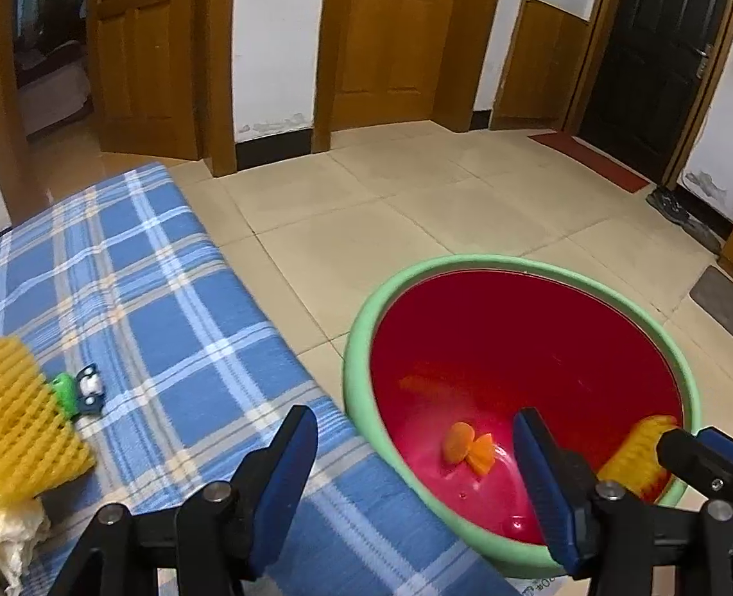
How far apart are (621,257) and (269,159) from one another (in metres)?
1.505

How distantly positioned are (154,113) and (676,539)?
6.696 ft

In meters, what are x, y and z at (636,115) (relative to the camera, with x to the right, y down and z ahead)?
(1.741, -1.257, 1.965)

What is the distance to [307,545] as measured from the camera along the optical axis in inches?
5.33

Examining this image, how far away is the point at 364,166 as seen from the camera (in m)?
1.630

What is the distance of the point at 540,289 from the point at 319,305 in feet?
2.514

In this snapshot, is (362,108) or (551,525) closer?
(551,525)

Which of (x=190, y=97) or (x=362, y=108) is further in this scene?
(x=362, y=108)

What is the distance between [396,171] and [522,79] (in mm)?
1222

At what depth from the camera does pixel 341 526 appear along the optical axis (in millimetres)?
142

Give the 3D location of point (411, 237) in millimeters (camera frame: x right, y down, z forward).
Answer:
(143, -198, 1271)

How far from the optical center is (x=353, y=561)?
0.131 meters

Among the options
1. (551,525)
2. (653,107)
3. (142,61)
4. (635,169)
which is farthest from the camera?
(635,169)

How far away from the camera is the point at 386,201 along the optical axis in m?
1.427

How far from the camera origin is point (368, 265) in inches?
45.45

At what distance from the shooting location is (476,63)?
1800 millimetres

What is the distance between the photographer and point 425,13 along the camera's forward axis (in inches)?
65.64

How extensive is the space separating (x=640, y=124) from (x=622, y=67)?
43.4 cm

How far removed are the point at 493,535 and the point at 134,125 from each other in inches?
84.39

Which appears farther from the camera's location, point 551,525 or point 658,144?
point 658,144

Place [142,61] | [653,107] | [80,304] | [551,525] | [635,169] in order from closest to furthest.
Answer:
[551,525], [80,304], [142,61], [653,107], [635,169]

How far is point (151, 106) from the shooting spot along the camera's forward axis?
149.9 cm

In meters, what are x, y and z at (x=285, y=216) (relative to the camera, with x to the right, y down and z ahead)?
(-0.282, -0.277, 1.319)
